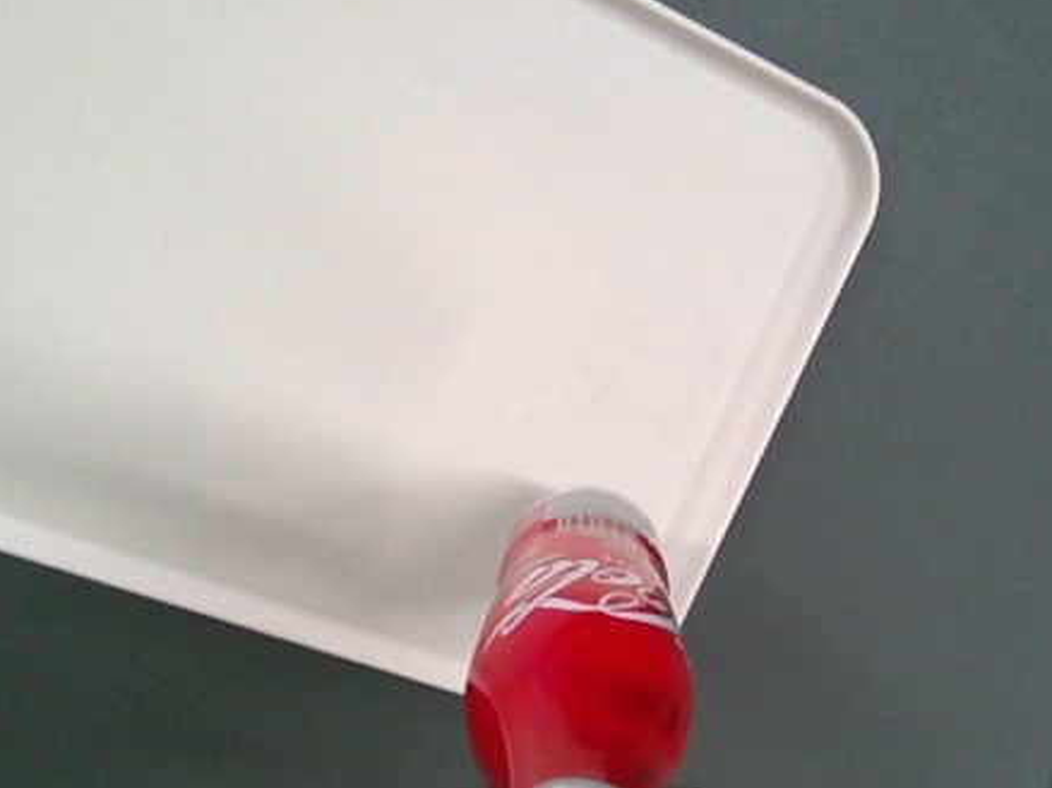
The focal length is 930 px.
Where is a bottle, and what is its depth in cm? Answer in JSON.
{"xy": [575, 666], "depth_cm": 16.5}
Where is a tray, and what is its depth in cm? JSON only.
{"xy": [277, 279], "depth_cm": 31.4}
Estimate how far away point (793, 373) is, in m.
0.355
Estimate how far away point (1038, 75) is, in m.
0.336
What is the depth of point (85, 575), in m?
0.336
